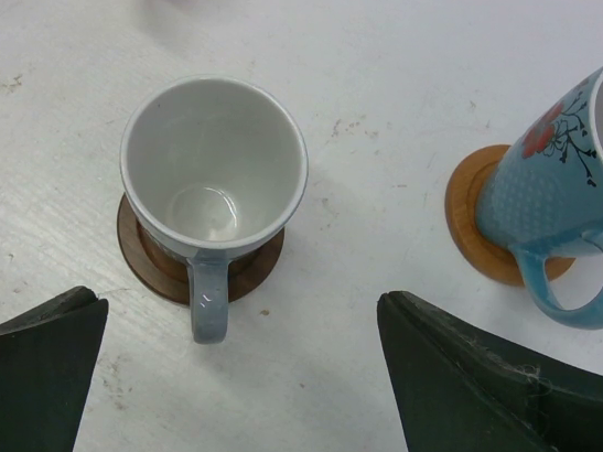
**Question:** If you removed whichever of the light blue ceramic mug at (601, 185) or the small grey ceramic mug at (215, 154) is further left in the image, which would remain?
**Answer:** the light blue ceramic mug

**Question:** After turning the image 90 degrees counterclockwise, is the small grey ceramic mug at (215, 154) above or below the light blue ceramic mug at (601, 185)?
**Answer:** below

